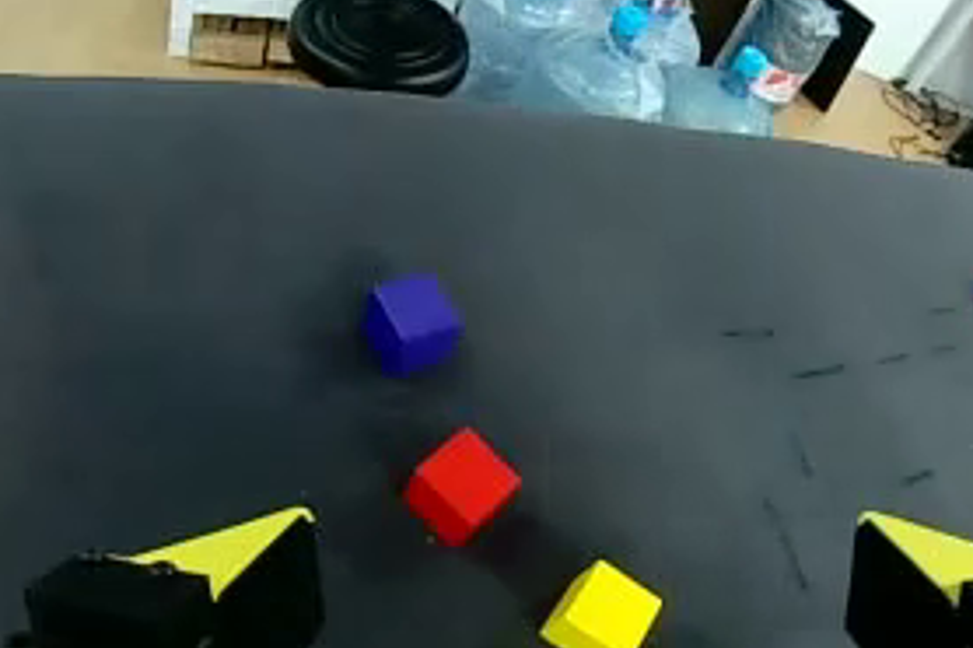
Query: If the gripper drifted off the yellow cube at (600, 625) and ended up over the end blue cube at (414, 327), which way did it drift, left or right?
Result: Left
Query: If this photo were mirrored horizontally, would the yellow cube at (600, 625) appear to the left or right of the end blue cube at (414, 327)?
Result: Left
